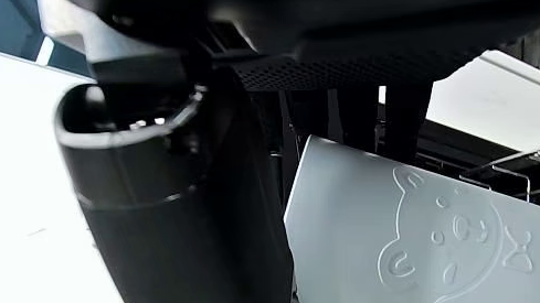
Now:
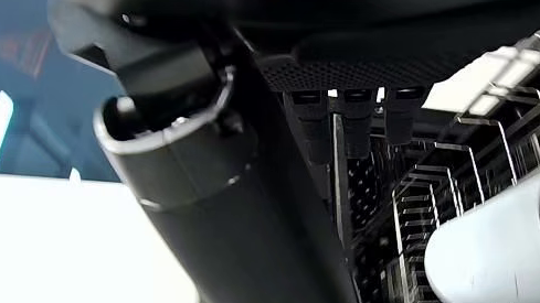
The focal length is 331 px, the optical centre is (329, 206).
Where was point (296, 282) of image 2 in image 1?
on the gripper
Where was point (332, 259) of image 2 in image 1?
on the gripper
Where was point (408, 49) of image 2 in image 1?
on the gripper
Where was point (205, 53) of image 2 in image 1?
on the gripper
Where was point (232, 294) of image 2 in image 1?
on the gripper
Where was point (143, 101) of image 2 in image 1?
on the gripper
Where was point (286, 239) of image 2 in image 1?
on the gripper
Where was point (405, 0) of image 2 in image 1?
on the gripper
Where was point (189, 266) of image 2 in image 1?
on the gripper
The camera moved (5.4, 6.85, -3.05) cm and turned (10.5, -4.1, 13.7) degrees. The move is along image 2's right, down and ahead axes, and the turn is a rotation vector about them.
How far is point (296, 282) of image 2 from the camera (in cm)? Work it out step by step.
In image 1: it moves with the camera, so can't triangulate
Estimated depth ≈ 7.2 cm
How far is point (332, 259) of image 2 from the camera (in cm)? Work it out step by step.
In image 1: it moves with the camera, so can't triangulate
Estimated depth ≈ 8.0 cm
